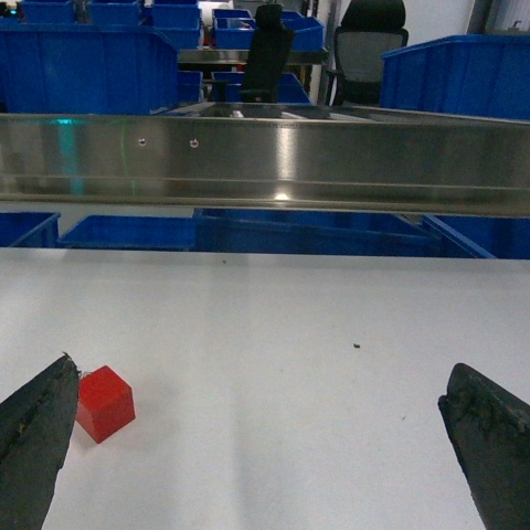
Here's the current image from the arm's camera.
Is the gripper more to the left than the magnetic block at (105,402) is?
nope
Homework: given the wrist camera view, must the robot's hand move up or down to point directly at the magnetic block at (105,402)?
down
